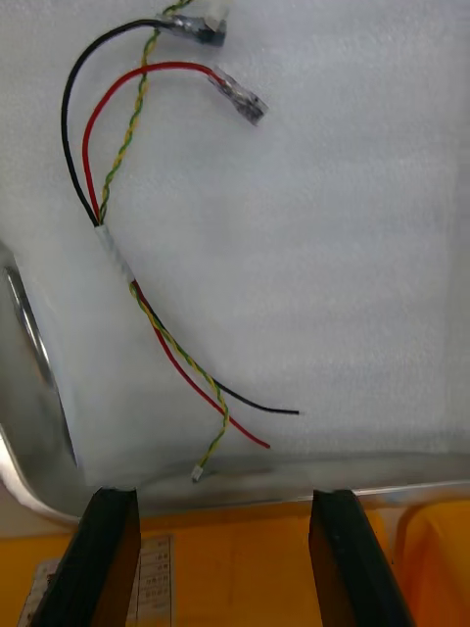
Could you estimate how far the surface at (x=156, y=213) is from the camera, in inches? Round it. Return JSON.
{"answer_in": 6}

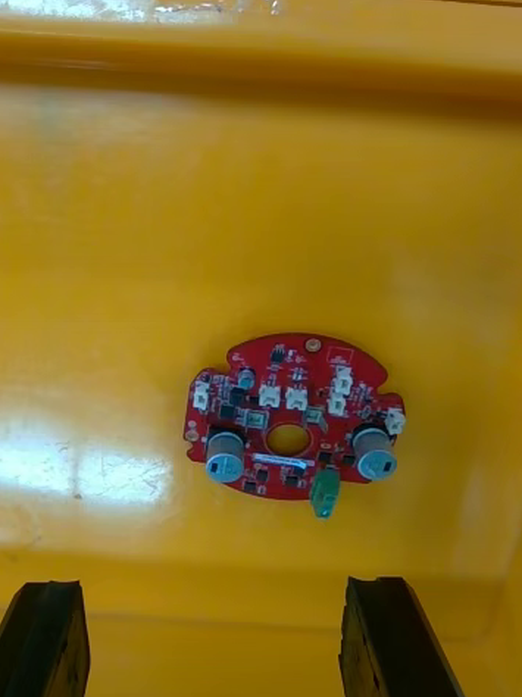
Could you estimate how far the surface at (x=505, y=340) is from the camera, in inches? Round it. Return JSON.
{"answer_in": 10}

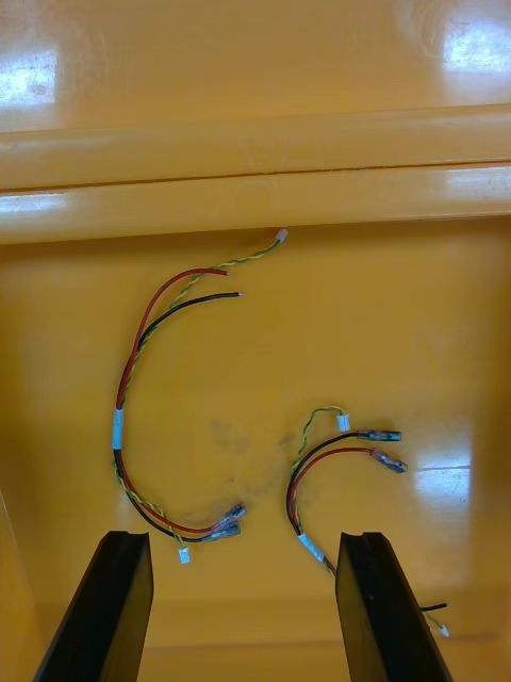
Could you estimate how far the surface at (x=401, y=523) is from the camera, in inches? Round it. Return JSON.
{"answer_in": 10}

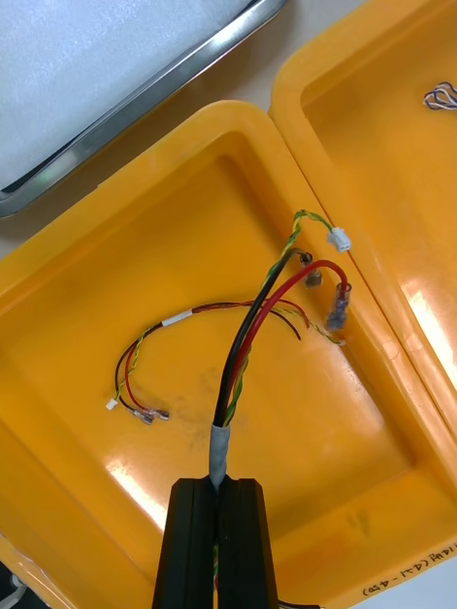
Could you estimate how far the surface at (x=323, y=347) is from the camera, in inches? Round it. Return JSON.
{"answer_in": 12}

